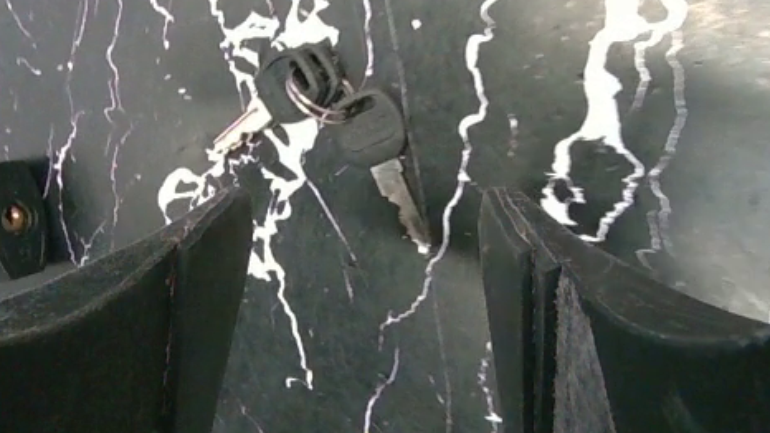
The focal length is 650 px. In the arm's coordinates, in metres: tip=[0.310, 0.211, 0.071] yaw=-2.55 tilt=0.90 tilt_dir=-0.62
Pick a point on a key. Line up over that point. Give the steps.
Key: at (370, 136)
Where the gripper would land: (440, 172)
Gap right in the picture: about -0.021 m
Gap up in the picture: about 0.010 m
Picture right, in the arm's axes = (cos(yaw), sin(yaw)) = (cos(-2.55), sin(-2.55)) = (-0.830, -0.558)
Picture up, in the arm's axes = (-sin(yaw), cos(yaw)) = (0.558, -0.830)
Move = gap right * picture right + gap up * picture up = -0.021 * (-0.830, -0.558) + 0.010 * (0.558, -0.830) = (0.023, 0.003) m
Goal = tip + move = (0.310, 0.211) + (0.023, 0.003) = (0.333, 0.214) m
Length of the move = sqrt(0.023^2 + 0.003^2) = 0.023 m
Lined up to begin with (within 0.02 m)? 0.023 >= 0.02, so no
